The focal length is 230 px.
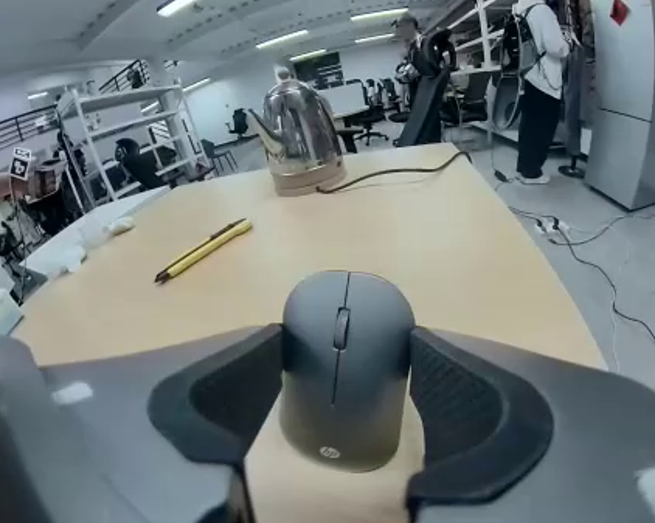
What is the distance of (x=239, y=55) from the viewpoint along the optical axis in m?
3.79

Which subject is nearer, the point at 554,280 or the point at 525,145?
the point at 554,280

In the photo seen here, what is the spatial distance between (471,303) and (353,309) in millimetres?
132

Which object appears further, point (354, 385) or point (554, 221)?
point (554, 221)

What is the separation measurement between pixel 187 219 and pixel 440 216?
51.5 cm

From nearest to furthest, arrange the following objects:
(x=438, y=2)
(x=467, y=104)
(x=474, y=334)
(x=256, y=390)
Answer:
(x=256, y=390)
(x=474, y=334)
(x=467, y=104)
(x=438, y=2)

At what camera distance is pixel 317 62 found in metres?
3.86

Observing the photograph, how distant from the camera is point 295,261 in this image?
0.28m

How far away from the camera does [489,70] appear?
1919 mm

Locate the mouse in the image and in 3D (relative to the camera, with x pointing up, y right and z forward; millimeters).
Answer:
[345,360], at (-39, 7, 91)

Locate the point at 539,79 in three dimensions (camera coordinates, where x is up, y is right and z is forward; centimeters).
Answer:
(119.9, 149.5, 93.7)

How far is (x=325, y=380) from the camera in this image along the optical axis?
0.306ft

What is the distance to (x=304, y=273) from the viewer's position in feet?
0.84

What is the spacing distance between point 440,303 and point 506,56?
2.13m

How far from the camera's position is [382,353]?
3.62 inches

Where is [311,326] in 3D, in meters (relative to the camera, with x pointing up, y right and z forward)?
(-0.027, -0.007, 0.098)

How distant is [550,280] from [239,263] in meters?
0.34

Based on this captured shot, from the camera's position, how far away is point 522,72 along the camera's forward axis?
1.00 meters
